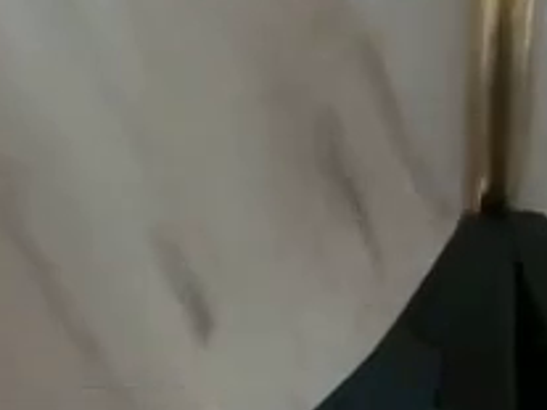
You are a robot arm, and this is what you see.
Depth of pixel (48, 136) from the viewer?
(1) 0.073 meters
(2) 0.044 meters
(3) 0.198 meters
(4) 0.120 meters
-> (4) 0.120 meters
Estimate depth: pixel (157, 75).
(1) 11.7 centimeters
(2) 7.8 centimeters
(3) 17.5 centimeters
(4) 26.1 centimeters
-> (1) 11.7 centimeters
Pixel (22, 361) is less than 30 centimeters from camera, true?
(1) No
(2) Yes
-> (2) Yes
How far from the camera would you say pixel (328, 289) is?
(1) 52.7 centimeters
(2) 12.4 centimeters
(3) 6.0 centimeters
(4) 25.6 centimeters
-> (2) 12.4 centimeters
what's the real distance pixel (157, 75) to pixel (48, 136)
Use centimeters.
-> 1.7 centimeters
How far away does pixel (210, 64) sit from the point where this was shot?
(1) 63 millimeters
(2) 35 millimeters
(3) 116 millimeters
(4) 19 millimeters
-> (3) 116 millimeters
